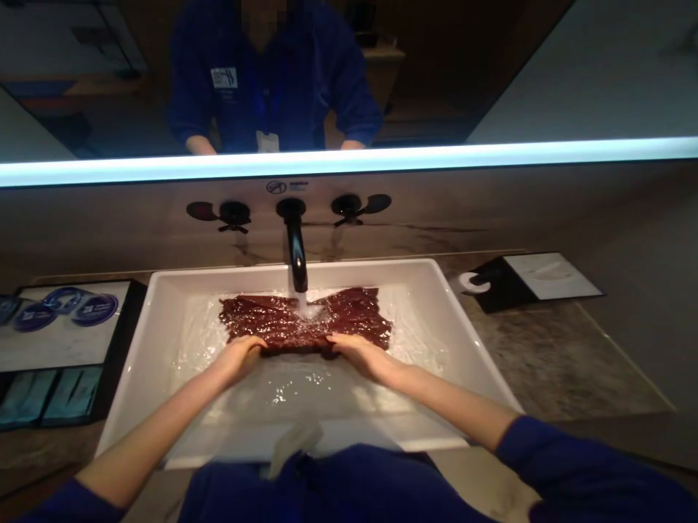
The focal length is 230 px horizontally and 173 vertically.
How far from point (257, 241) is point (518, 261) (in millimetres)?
602

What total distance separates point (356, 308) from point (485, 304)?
14.54 inches

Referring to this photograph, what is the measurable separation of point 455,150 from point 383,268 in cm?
34.5

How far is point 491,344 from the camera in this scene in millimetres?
657

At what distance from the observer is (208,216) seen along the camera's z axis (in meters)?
0.38

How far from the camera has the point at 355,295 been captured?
566 millimetres

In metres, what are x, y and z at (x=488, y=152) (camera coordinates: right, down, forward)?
(0.222, -0.243, 0.458)

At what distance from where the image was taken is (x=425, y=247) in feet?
2.36

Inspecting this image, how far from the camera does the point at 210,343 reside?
0.43 meters

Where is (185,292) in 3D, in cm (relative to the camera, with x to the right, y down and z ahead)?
(-38.3, 9.9, 47.3)

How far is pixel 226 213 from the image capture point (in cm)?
36.6

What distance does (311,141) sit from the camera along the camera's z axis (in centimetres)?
67.7

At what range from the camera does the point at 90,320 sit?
373 mm

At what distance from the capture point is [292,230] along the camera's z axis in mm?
381

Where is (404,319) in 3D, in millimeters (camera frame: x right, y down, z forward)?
(118, 176, 570)
